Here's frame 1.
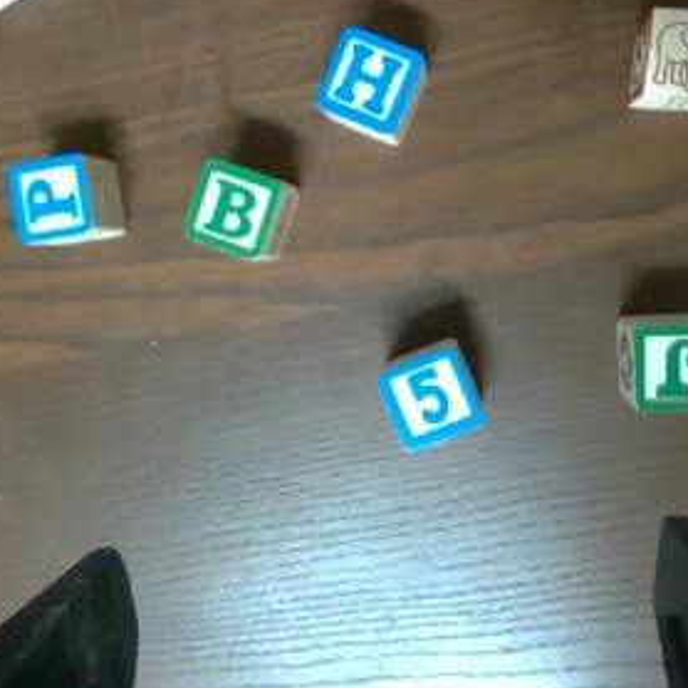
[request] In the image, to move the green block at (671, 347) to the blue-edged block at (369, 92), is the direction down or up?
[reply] up
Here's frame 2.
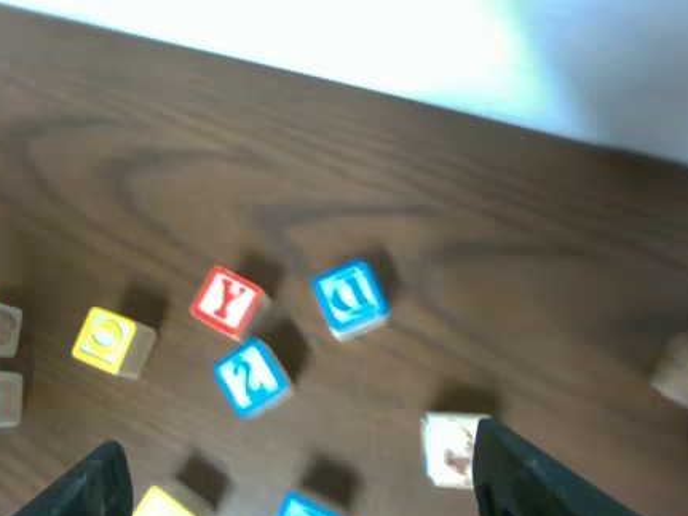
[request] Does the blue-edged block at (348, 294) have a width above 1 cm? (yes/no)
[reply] yes
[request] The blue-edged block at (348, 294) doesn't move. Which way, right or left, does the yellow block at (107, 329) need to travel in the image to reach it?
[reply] right
